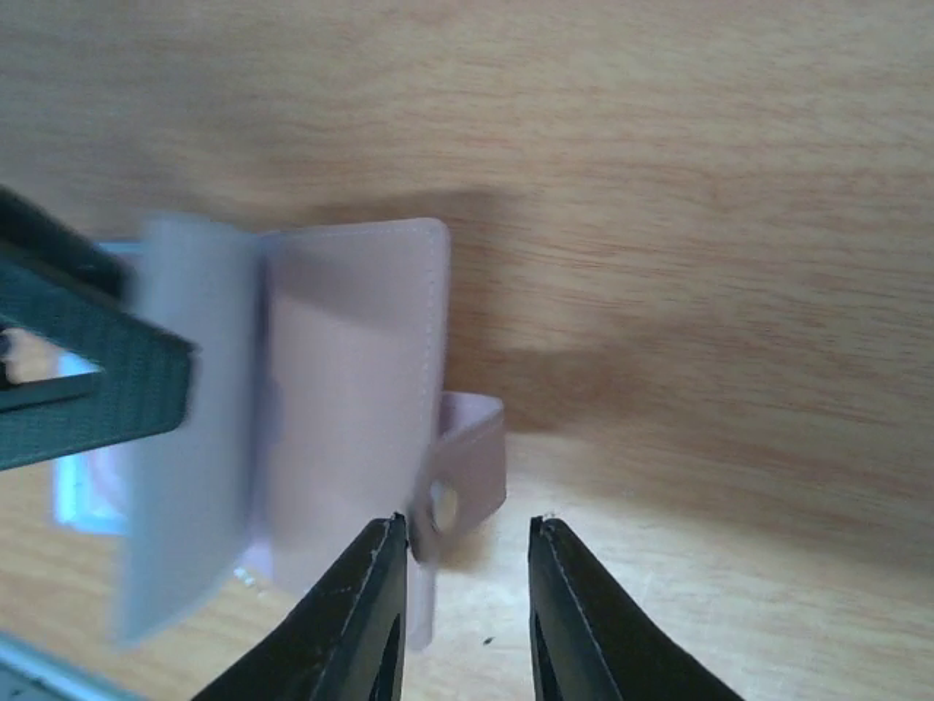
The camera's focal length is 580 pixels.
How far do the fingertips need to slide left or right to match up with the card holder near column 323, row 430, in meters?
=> Left by 0.04 meters.
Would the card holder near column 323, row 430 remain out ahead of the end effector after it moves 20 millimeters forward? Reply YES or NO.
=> YES.
